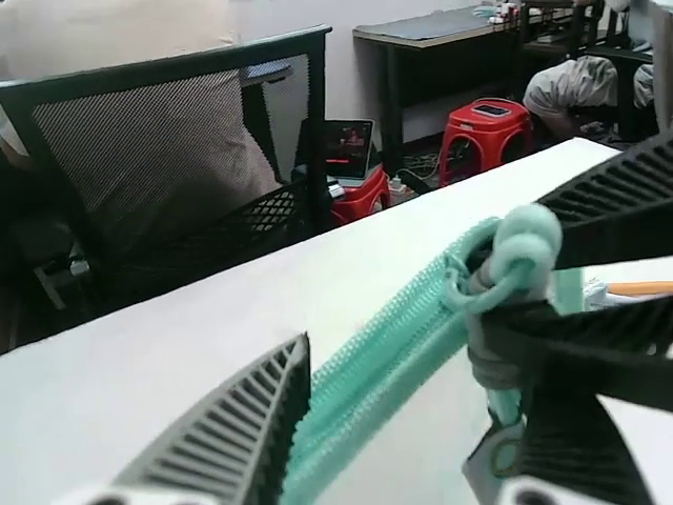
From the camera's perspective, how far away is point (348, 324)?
0.462 metres

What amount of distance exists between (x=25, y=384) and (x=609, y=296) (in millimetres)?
564

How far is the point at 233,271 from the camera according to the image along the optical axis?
57.4cm

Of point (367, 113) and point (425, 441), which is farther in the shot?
point (367, 113)

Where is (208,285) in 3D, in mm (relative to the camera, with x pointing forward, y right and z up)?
(555, -151, -37)

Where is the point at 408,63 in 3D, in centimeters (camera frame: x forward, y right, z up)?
(219.1, 32.5, 87.6)

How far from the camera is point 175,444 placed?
0.290 ft

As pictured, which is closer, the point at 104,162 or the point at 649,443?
the point at 649,443

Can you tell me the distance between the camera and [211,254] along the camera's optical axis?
0.870m

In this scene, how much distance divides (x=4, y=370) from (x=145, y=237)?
379 millimetres

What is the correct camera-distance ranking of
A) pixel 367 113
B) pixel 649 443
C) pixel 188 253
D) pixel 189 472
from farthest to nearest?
pixel 367 113, pixel 188 253, pixel 649 443, pixel 189 472

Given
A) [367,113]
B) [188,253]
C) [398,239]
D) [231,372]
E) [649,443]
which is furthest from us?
[367,113]

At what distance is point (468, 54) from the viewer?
2281 millimetres

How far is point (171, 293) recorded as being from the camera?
554mm

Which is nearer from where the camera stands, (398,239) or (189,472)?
(189,472)

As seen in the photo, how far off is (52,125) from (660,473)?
79.5 cm

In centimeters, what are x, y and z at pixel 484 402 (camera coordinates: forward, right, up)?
(36.4, 11.2, -11.3)

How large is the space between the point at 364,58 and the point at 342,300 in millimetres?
1986

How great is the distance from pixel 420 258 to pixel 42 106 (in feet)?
1.864

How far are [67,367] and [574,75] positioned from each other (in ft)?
6.155

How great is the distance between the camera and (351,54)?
217.3cm

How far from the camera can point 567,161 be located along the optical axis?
0.704m

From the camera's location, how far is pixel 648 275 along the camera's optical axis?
1.545ft
